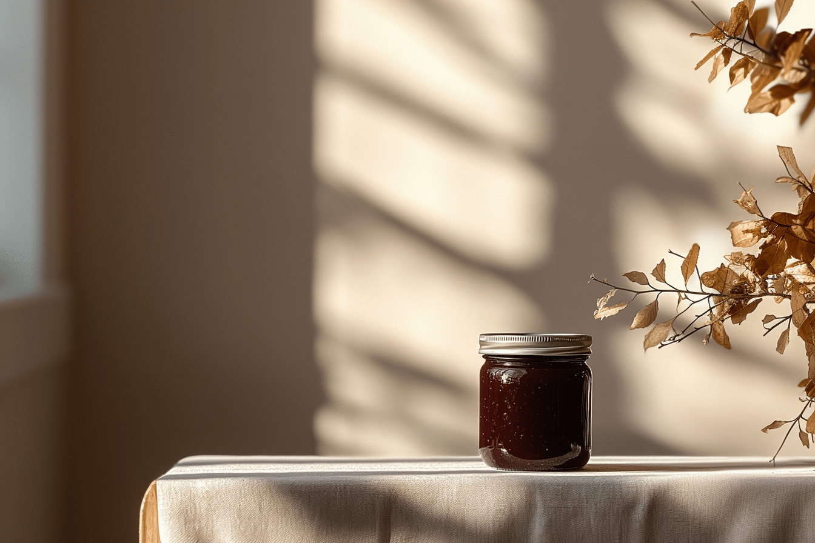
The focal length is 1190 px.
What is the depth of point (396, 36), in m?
1.059
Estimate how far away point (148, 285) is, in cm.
105.1
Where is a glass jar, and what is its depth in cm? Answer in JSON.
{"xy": [535, 400], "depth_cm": 83.5}
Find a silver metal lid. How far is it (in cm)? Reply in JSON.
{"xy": [535, 343], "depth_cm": 83.5}
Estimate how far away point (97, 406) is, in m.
1.050
